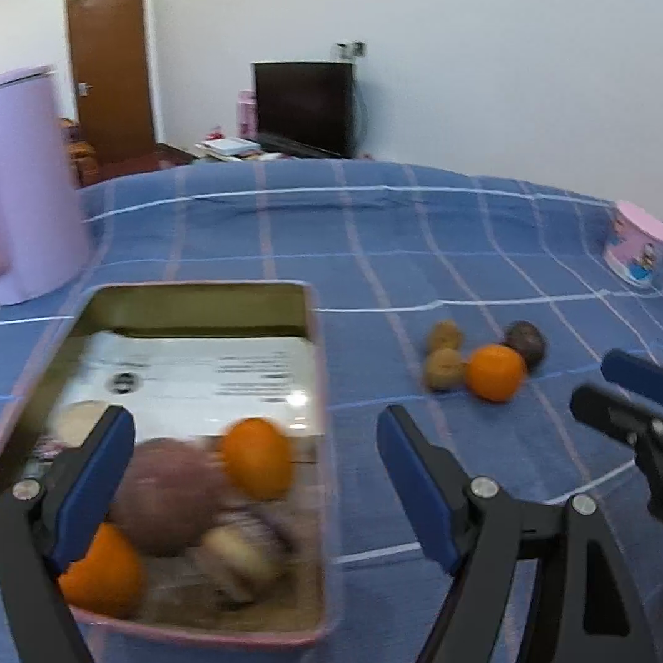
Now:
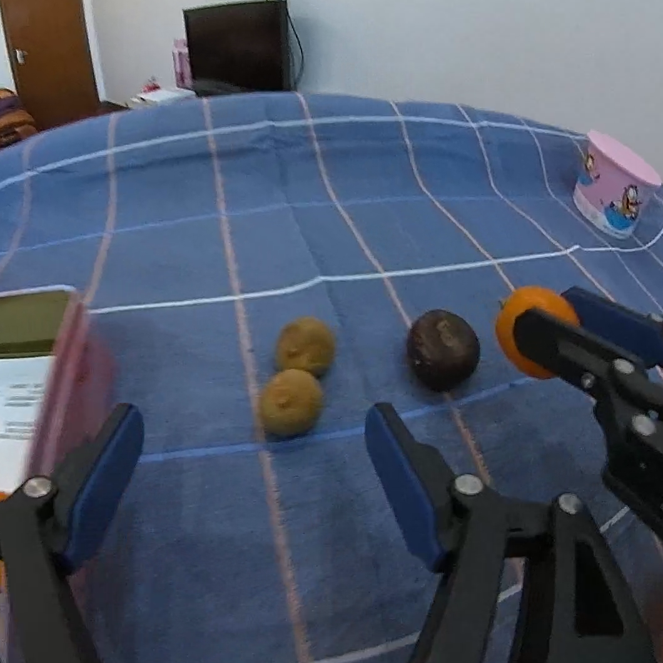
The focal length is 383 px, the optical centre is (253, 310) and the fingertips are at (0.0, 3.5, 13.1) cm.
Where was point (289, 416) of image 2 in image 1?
[450, 375]
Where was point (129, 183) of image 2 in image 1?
[277, 220]
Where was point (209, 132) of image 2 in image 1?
[342, 189]
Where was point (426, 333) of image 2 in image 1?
[516, 333]
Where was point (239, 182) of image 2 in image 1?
[365, 230]
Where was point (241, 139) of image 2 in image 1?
[365, 197]
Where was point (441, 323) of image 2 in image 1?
[524, 328]
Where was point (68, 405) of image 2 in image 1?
[326, 364]
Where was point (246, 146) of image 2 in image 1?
[368, 203]
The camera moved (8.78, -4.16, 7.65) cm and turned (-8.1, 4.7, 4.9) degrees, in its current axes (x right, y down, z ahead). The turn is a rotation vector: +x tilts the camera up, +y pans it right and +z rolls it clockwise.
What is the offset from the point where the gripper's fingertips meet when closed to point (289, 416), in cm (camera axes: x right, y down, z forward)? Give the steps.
In image 1: (450, 375)
Lens distortion: too large to triangulate
Depth ~ 14.3 cm
Right of the camera ~ 1.4 cm
Down from the camera ~ 4.1 cm
From the fingertips = (right, down, depth) - fingertips = (1.4, 4.1, 14.3) - (0.0, 3.5, 13.1) = (1.4, 0.6, 1.2) cm
Between the fingers? maybe
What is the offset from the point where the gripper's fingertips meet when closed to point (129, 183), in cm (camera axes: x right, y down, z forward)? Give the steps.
In image 1: (277, 220)
Lens distortion: too large to triangulate
Depth ~ 29.8 cm
Right of the camera ~ -10.4 cm
Down from the camera ~ -10.7 cm
From the fingertips = (right, down, depth) - fingertips = (-10.4, -10.7, 29.8) - (0.0, 3.5, 13.1) = (-10.4, -14.2, 16.7) cm
Between the fingers? no
